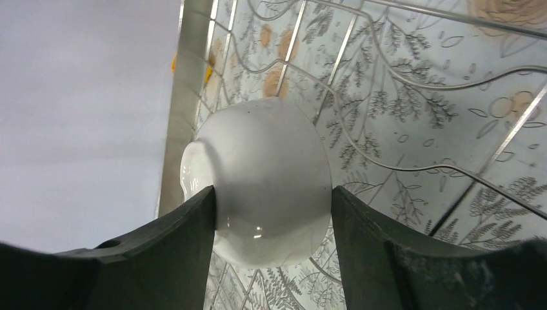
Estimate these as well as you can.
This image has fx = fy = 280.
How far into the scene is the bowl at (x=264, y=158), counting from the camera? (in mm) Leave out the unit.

130

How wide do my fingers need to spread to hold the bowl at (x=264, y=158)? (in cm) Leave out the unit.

8.2

